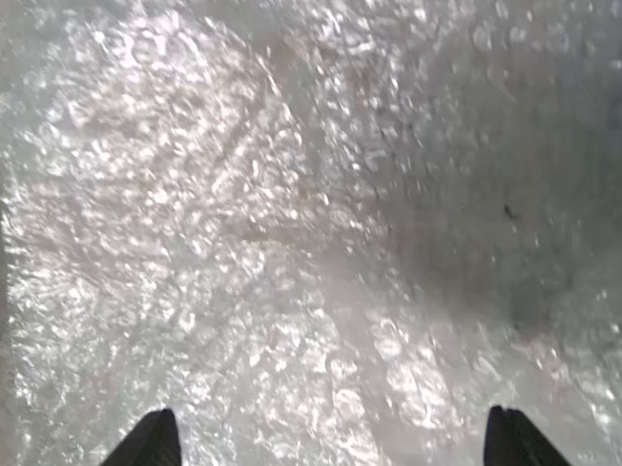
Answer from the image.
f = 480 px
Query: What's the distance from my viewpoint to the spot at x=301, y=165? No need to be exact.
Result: Approx. 17 centimeters
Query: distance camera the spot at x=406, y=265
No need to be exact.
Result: Approx. 16 centimeters
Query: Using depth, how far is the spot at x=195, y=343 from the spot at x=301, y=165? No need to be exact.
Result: Approx. 7 centimeters
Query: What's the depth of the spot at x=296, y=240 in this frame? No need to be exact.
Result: Approx. 17 centimeters
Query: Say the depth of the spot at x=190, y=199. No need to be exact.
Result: Approx. 18 centimeters
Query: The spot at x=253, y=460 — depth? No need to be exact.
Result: Approx. 18 centimeters
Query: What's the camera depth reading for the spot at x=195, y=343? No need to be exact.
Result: Approx. 18 centimeters
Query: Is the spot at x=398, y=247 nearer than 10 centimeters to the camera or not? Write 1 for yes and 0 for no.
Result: 0
